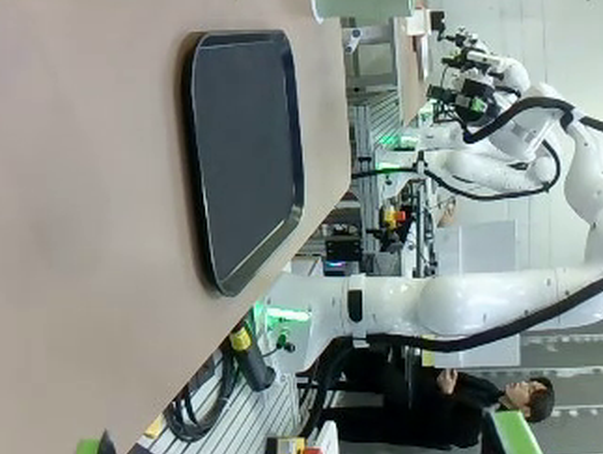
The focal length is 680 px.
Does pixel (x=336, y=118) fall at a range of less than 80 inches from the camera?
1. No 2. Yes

2

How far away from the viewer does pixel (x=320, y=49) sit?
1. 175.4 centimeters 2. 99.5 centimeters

2

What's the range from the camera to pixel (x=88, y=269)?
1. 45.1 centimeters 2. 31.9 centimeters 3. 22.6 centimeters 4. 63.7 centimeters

1

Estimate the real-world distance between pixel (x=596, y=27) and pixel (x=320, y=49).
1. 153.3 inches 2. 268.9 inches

1

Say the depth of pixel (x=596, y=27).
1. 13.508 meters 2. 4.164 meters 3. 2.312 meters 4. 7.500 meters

2

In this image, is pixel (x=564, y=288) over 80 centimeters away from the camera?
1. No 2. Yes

2

